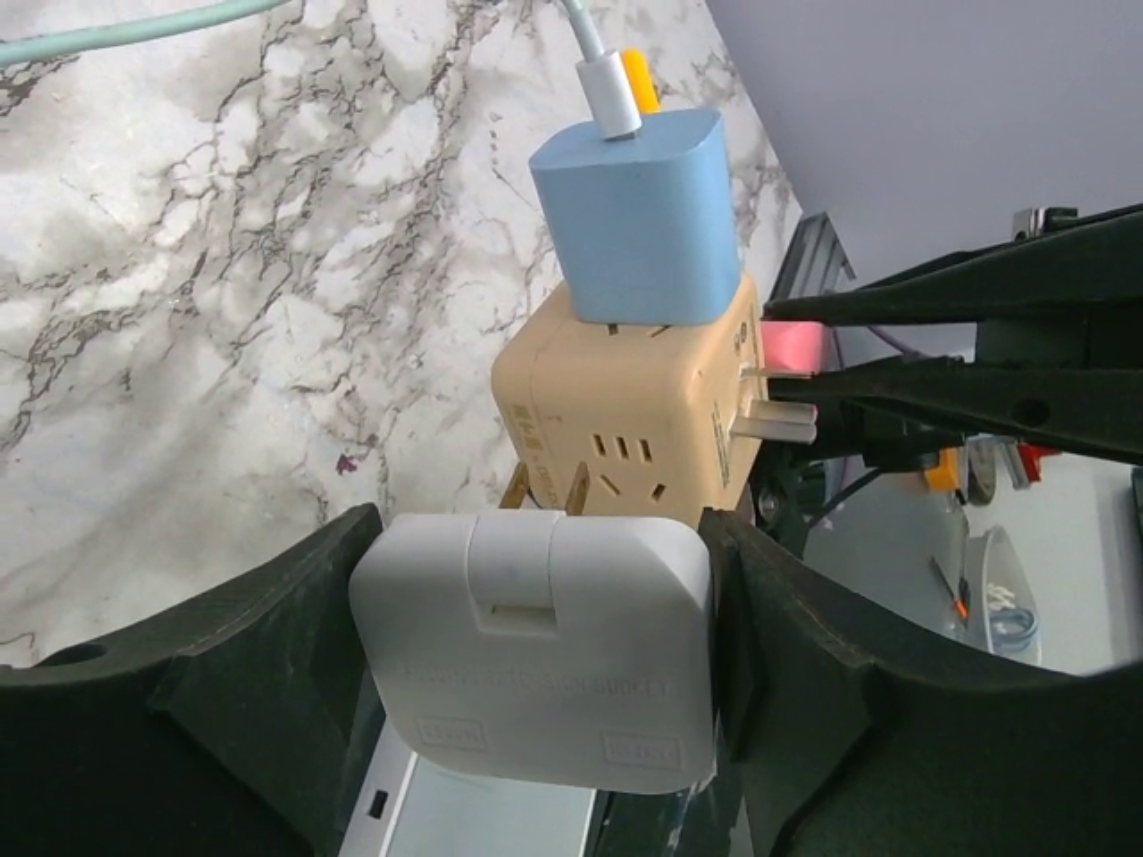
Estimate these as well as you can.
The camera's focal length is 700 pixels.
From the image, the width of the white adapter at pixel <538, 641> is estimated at 6.1 centimeters.
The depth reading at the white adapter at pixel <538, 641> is 11.8 centimeters.
